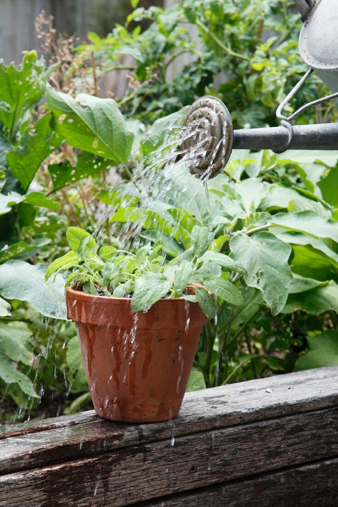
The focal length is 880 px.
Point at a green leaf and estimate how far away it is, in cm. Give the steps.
Location: (91, 125)
Edge pixels: (47, 95), (130, 150)
Span in pixels = sqrt((130 - 47)^2 + (150 - 95)^2) = 100 px
Actual span: about 14.4 cm
Depth = focal length * actual span / span in pixels = 880 * 14.4 / 100 = 126.7 cm
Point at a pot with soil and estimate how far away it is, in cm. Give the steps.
Location: (141, 320)
Edge pixels: (129, 421), (149, 245)
Span in pixels = sqrt((149 - 129)^2 + (421 - 245)^2) = 177 px
Actual span: about 18.7 cm
Depth = focal length * actual span / span in pixels = 880 * 18.7 / 177 = 93.0 cm
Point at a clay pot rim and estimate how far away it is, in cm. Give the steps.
Location: (124, 299)
Edge pixels: (69, 295), (212, 294)
Span in pixels = sqrt((212 - 69)^2 + (295 - 294)^2) = 143 px
Actual span: about 15.0 cm
Depth = focal length * actual span / span in pixels = 880 * 15.0 / 143 = 92.3 cm
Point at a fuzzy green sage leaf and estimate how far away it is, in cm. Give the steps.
Location: (149, 290)
Edge pixels: (131, 309), (163, 276)
Span in pixels = sqrt((163 - 131)^2 + (309 - 276)^2) = 46 px
Actual span: about 4.6 cm
Depth = focal length * actual span / span in pixels = 880 * 4.6 / 46 = 88.0 cm
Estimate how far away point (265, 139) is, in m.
0.91
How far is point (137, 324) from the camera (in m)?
0.90
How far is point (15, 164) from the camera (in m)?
1.25
